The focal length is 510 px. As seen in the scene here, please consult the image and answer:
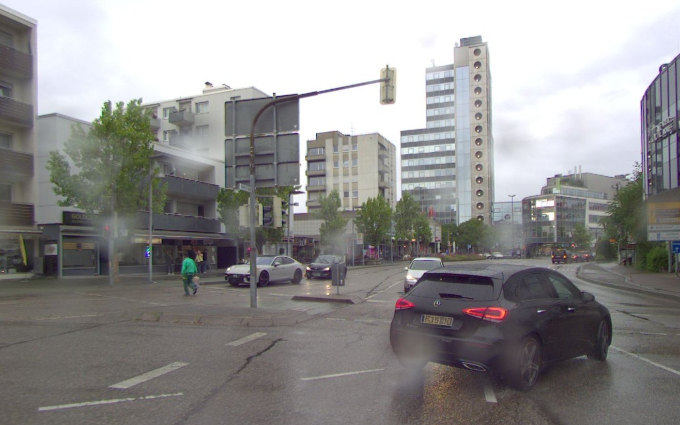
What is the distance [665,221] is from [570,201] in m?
6.62

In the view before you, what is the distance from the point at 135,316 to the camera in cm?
1095

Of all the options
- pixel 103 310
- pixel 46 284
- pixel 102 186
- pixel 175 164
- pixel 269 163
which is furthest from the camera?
pixel 175 164

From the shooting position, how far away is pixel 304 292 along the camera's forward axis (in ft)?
55.4

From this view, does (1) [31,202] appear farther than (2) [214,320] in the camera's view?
Yes

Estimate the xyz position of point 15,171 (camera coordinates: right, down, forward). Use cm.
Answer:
(-1887, -229, 2918)

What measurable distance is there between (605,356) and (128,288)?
14926mm

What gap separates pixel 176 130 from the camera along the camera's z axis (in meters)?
61.1

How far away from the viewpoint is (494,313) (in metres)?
5.48

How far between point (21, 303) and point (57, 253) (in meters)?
18.1

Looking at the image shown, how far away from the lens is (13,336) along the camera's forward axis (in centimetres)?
812

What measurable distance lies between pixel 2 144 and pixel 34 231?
4.87 meters

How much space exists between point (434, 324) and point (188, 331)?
16.8 feet

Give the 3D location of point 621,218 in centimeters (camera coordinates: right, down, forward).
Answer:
(2630, 61, 4859)

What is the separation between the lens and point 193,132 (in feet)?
203

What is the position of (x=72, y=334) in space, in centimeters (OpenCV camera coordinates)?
(-462, 201, 850)

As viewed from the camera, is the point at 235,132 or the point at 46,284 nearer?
the point at 235,132

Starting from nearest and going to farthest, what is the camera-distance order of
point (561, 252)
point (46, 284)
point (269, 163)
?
point (269, 163), point (46, 284), point (561, 252)

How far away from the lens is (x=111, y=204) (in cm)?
2242

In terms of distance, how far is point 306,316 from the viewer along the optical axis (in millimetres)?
11592

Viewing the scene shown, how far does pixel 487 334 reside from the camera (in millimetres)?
5383

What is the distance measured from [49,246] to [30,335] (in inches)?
932

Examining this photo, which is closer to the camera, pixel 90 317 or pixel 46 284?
pixel 90 317
